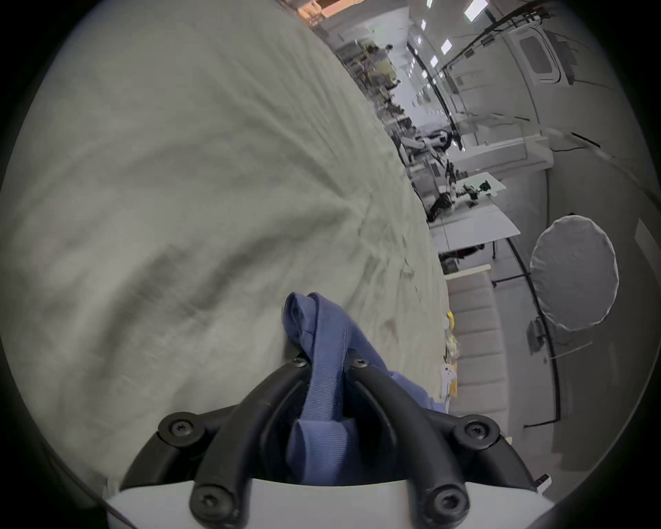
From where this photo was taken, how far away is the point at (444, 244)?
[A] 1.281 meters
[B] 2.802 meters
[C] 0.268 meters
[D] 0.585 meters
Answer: B
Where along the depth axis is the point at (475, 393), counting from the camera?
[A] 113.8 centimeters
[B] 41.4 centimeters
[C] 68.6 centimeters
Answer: C
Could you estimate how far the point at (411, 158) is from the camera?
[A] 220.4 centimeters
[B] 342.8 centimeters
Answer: B
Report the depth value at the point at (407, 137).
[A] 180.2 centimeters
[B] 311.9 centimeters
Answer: B
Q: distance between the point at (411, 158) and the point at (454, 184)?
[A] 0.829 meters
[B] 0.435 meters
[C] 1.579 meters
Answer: C
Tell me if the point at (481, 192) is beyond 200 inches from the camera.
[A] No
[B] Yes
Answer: A
